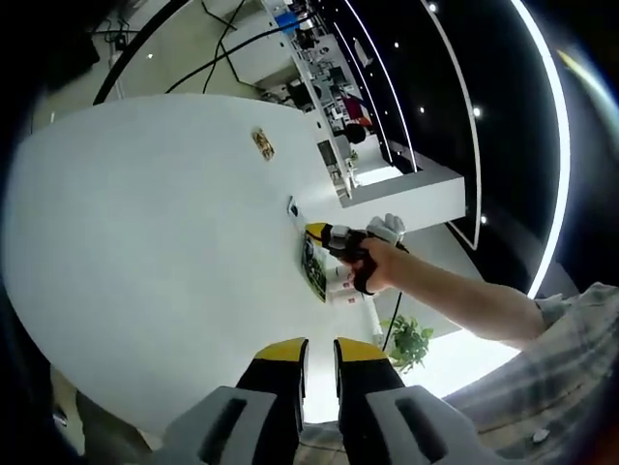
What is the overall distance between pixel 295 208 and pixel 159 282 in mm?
339

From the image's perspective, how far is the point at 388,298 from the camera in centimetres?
291.3

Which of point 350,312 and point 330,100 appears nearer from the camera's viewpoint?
point 350,312

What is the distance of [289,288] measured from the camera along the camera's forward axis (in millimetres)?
313

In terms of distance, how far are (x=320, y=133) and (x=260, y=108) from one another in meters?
1.947

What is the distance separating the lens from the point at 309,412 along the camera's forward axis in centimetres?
24.0

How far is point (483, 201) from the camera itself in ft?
7.428

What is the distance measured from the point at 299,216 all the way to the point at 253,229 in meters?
0.190

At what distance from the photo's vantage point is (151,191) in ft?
0.387

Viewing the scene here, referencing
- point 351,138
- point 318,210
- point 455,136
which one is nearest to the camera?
point 318,210

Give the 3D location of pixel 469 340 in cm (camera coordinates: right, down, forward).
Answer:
(196.8, 123.3, 190.7)

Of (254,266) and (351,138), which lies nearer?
(254,266)

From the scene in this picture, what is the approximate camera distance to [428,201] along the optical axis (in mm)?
2641

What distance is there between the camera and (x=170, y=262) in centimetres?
12.8

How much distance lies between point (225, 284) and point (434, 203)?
3128mm

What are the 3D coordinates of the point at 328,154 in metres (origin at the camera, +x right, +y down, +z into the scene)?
(0.159, -1.446, 3.030)

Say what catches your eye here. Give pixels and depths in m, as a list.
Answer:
- large white round tabletop (145, 242): 0.108 m

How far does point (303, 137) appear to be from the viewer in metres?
0.719
